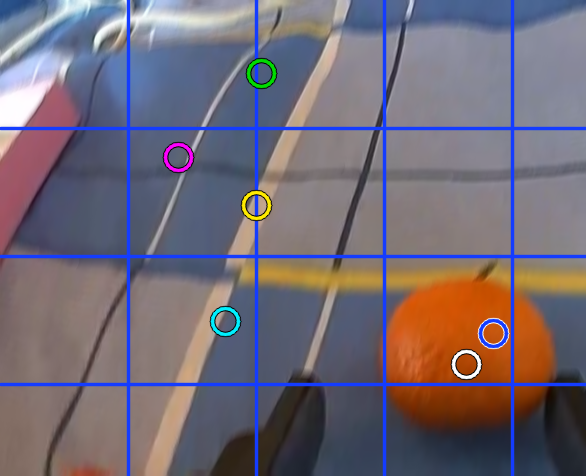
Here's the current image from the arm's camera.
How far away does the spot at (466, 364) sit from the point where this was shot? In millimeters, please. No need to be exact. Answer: 97 mm.
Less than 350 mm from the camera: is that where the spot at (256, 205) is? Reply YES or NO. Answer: YES.
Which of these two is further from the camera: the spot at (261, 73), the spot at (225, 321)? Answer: The spot at (261, 73).
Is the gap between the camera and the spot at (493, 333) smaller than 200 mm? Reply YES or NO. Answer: YES.
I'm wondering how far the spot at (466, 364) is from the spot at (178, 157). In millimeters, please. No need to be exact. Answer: 166 mm.
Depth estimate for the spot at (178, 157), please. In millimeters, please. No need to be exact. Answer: 229 mm.
